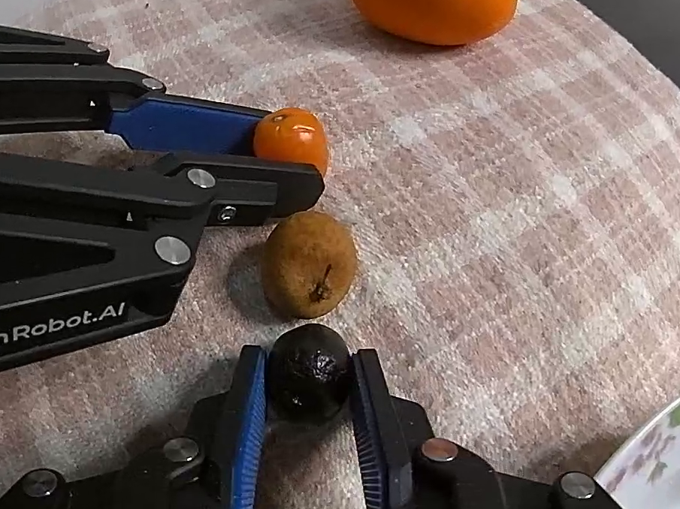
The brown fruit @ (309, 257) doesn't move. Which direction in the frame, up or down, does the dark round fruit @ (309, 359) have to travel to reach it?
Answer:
up
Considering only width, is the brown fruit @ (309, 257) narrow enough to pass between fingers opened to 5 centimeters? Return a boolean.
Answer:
true
